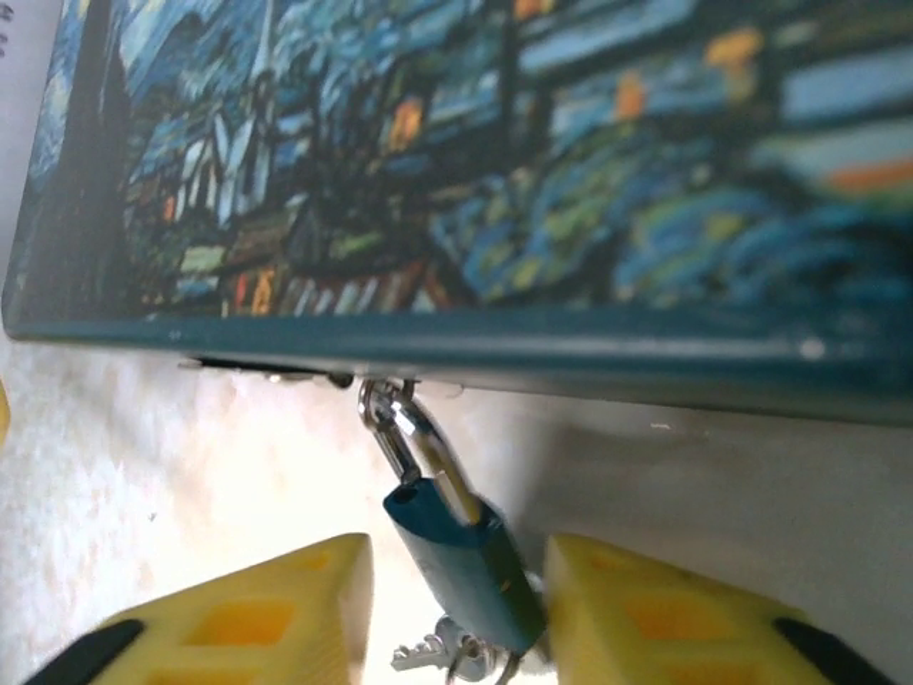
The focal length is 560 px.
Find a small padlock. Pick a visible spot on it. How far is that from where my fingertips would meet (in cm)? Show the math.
Where the fingertips would meet: at (460, 560), depth ≈ 9.3 cm
Small padlock: at (461, 545), depth ≈ 8.2 cm
Forward = object depth - fingertip depth = 8.2 - 9.3 = -1.1 cm
Right of the fingertips ≈ 0.0 cm
Down from the fingertips ≈ -0.7 cm
Distance = √(forward² + right² + down²) = √((-1.1)² + 0.0² + (-0.7)²) = 1.3 cm
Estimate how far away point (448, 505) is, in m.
0.083
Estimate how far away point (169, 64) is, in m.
0.070
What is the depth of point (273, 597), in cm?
7.1
